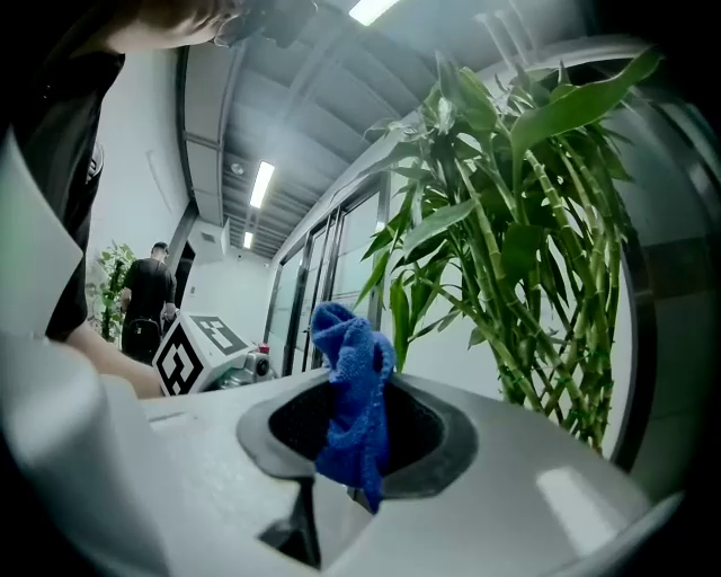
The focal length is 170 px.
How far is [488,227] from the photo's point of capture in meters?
0.19

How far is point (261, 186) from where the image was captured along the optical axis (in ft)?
7.28

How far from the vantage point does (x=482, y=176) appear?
0.717 feet

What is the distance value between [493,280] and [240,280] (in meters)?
5.82

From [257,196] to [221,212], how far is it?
1342 millimetres

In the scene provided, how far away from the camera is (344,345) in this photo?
0.09 metres

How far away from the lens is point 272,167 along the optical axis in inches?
74.09

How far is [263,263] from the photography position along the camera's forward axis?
4.98m

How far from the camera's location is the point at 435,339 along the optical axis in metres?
0.71

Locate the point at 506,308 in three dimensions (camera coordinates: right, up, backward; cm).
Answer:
(20.6, -2.9, -20.0)

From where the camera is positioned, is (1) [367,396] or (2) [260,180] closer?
(1) [367,396]

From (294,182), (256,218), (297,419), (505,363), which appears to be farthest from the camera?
(256,218)

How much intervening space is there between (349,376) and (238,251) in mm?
6072

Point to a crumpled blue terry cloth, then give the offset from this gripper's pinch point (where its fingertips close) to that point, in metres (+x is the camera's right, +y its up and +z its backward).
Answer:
(350, 379), offset (0.001, 0.006, 0.025)

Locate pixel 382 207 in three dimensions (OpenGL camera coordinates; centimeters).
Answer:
(15.4, 62.7, -125.4)

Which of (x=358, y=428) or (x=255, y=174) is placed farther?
(x=255, y=174)

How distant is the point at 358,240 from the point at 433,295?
125.2 centimetres

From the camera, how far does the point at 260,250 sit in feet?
15.93
